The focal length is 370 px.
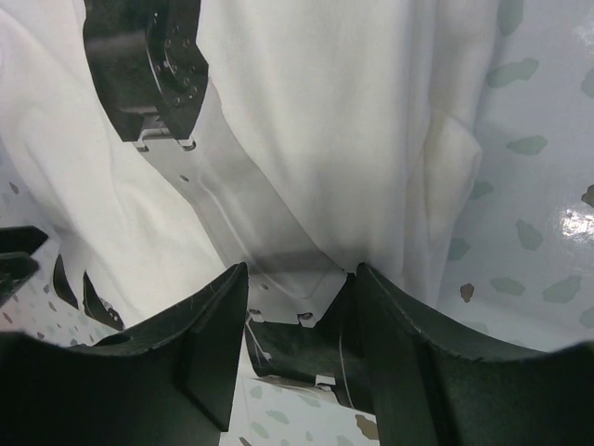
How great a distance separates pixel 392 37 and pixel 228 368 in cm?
10.8

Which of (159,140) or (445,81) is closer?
(445,81)

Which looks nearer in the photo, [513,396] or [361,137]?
[513,396]

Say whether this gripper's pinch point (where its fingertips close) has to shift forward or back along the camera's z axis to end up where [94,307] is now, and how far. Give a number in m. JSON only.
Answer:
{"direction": "forward", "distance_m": 0.060}

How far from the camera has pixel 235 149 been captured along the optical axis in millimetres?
132

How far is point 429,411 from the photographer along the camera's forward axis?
6.5 cm

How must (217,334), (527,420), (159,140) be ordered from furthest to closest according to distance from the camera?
(159,140), (217,334), (527,420)

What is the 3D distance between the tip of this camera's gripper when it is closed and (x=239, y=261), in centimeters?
2.6

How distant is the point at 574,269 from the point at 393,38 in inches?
3.90

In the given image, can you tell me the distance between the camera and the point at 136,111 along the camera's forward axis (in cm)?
14.1

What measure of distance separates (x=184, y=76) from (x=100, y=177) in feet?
0.250

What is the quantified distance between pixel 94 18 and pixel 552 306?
19.9 centimetres

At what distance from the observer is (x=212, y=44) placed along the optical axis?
0.116 metres

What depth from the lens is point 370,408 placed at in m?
0.151

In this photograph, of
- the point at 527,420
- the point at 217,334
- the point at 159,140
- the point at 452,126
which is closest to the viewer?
the point at 527,420

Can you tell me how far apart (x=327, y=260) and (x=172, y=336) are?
0.078 meters

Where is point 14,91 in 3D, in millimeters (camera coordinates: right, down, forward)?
(-144, -68, 179)

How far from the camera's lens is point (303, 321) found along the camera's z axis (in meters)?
0.152

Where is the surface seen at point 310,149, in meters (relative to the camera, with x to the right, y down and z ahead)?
(0.002, -0.027, 0.123)

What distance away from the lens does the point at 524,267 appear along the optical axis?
0.132 meters

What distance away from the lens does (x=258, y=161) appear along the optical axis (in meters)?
0.132

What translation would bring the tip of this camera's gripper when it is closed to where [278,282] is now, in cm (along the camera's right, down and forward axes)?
(-0.9, 0.4, 0.2)

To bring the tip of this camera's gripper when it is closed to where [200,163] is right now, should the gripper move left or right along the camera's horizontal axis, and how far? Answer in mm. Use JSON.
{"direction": "left", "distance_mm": 38}

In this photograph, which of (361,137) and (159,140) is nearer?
(361,137)

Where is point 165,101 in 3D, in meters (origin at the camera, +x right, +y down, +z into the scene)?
(-0.051, -0.047, 0.133)

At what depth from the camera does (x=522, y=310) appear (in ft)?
0.454

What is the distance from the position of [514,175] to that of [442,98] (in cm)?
3.6
